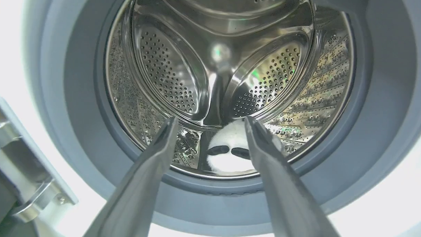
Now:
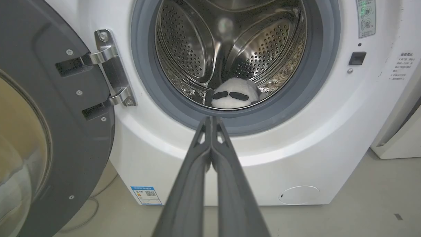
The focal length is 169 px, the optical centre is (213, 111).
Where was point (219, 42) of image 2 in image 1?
[213, 73]
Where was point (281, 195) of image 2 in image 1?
out of view
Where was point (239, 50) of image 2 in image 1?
[240, 81]
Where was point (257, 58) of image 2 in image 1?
[262, 88]
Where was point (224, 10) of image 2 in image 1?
[218, 35]
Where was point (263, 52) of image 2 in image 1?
[270, 82]
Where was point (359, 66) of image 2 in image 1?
out of view
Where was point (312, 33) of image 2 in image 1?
[373, 73]
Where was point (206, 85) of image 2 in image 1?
[201, 122]
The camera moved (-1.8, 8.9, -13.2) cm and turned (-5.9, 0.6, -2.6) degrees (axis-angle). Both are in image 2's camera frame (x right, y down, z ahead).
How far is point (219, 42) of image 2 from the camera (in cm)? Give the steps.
Match in image 1: (213, 73)
Lens distortion: small
Without the rotation = (213, 73) rotated by (5.9, -0.6, 2.6) degrees = (213, 54)
Parallax in y = 54 - 42 = 12 px
Pixels from centre = 54 - 111 = -57 px
Depth = (focal length · move down - pixels from centre · move ahead) / parallax = (169 · 8.9 - (-57) · (-13.2)) / 12 = (1504.1 - 752.4) / 12 = 751.7 / 12 = 62.6 cm
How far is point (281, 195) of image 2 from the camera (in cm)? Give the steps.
Match in image 1: out of view, so can't triangulate
Depth ≈ 48.9 cm
